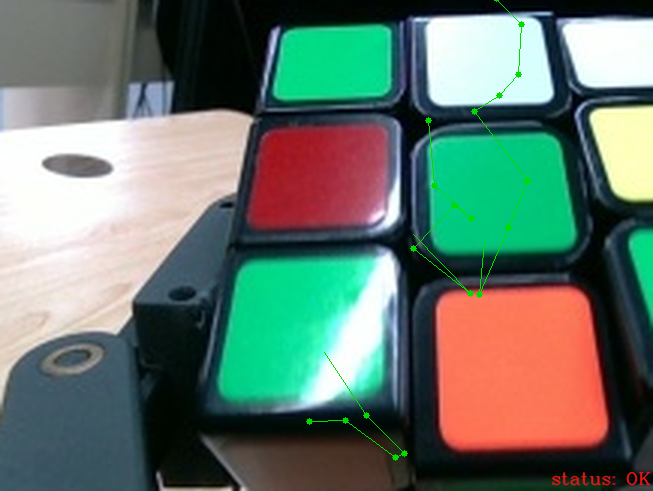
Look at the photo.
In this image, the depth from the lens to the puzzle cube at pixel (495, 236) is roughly seven centimetres.
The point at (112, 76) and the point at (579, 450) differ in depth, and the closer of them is the point at (579, 450).
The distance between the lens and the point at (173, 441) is eight centimetres.
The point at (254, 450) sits seven centimetres from the camera.
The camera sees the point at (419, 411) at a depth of seven centimetres.
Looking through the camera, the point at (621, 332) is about seven centimetres away.
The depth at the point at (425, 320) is seven centimetres.
